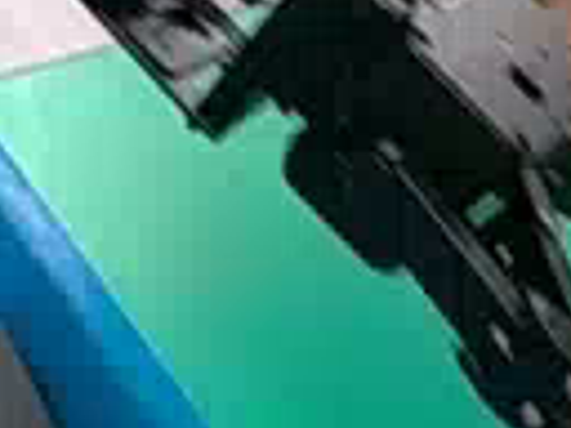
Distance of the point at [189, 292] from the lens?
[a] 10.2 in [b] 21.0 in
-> [b]
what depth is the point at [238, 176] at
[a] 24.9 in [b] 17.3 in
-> [a]
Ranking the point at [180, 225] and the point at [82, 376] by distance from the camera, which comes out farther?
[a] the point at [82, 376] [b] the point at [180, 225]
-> [b]
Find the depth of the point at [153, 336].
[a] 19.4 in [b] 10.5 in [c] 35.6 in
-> [a]
